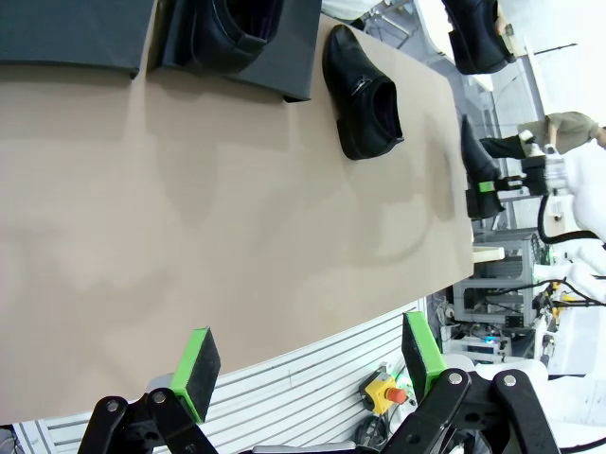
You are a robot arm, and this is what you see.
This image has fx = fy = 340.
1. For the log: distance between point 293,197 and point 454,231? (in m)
0.549 meters
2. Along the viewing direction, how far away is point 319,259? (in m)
0.541 meters
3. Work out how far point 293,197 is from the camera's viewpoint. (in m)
0.513 meters
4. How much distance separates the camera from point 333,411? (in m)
0.729 meters
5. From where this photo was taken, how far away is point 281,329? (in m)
0.486 meters
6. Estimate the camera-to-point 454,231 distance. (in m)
0.863 meters
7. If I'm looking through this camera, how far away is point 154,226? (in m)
0.376 meters
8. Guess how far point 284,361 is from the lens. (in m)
0.649 meters
